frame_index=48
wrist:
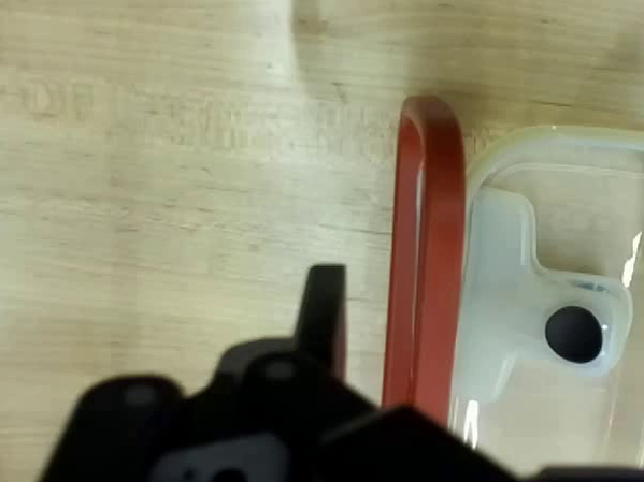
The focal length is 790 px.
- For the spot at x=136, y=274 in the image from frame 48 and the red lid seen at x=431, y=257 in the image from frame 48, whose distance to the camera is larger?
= spot at x=136, y=274 in the image from frame 48
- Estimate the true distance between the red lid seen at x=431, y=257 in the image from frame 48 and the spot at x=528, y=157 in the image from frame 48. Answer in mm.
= 122
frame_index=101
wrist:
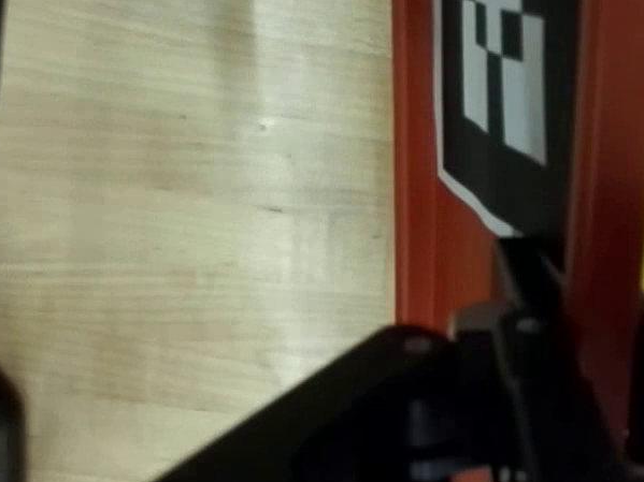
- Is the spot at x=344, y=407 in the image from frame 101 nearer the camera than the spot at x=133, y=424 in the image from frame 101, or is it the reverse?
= spot at x=344, y=407 in the image from frame 101
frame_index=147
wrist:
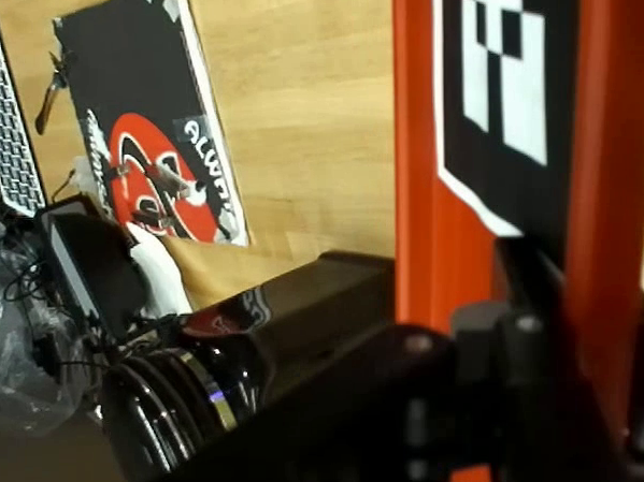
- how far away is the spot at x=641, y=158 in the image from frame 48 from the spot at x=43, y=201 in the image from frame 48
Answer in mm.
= 247
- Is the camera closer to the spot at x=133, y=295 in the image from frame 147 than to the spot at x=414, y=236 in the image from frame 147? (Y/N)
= N.
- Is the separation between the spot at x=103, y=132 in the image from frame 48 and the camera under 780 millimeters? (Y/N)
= Y.
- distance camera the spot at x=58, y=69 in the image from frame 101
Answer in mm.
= 251
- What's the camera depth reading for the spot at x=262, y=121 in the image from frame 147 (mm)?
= 577
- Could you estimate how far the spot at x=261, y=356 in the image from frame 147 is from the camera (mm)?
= 429
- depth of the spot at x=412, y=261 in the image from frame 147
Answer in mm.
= 237
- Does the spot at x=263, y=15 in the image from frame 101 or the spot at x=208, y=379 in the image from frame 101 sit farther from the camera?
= spot at x=208, y=379 in the image from frame 101
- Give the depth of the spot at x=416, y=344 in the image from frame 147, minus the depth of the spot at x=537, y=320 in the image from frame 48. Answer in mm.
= -171
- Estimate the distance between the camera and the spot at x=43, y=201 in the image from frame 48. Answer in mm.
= 346
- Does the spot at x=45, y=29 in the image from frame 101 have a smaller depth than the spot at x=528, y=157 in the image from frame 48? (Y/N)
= Y.
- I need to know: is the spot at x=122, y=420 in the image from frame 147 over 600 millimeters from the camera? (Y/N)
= N.
